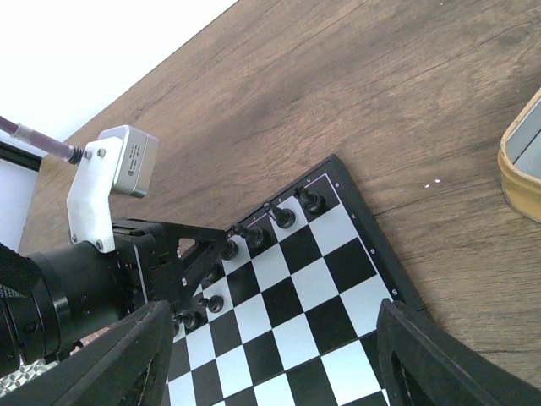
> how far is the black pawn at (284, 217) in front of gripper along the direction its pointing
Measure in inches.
6.9 inches
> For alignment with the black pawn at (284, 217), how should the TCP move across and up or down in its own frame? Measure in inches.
0.4 inches to the right; 2.3 inches down
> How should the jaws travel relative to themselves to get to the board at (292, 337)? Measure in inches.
0.6 inches to the right; 5.0 inches down; 4.4 inches forward
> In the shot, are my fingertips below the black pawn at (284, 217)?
yes
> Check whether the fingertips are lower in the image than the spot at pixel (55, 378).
no
